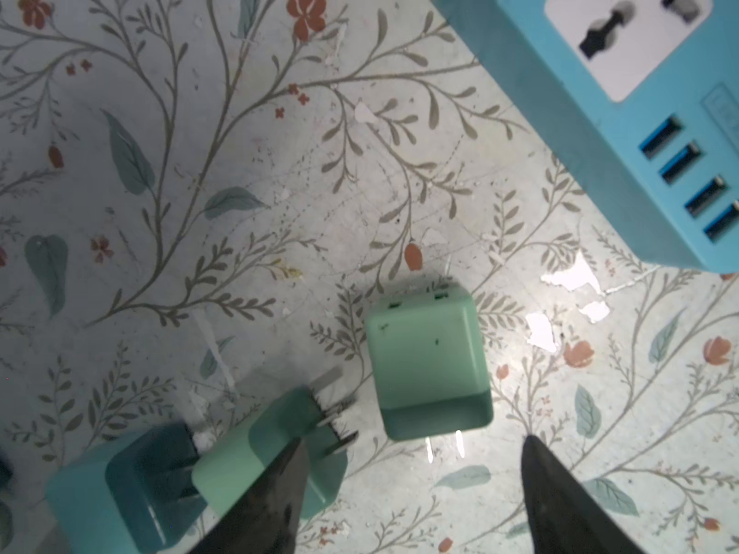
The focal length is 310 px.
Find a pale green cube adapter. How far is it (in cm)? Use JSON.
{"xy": [423, 329], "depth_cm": 10.7}
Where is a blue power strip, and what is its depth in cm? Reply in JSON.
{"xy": [704, 162], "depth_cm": 9.1}
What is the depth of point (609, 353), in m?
0.132
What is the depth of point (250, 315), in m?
0.136
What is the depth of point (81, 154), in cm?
12.8
